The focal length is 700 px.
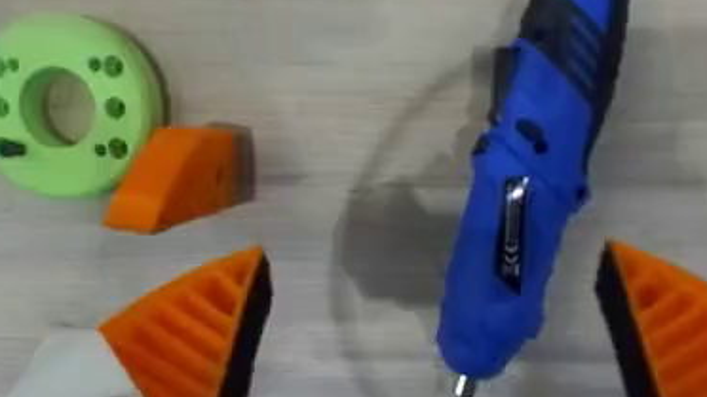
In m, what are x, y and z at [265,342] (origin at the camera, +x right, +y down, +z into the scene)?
(-0.045, 0.075, 0.364)

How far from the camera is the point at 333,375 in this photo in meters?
0.362

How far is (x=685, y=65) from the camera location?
1.044ft

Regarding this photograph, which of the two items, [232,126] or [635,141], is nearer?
[635,141]

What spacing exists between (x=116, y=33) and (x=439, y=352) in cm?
22.1

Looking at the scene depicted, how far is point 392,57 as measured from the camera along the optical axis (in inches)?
13.41

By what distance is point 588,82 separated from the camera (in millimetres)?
291

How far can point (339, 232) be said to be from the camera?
0.354 metres

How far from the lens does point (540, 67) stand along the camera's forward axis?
0.294m

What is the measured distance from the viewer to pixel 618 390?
33.8 centimetres

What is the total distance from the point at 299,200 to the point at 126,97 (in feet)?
0.307

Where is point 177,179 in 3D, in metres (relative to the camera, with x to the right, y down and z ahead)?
(-0.070, -0.007, 0.289)

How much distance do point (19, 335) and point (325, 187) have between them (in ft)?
0.611

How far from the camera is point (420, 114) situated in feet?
1.119

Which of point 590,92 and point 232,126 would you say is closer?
point 590,92

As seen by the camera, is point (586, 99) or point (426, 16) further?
point (426, 16)

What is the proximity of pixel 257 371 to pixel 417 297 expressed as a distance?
9.3 centimetres

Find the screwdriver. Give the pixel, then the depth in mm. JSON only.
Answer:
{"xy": [535, 166], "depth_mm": 294}
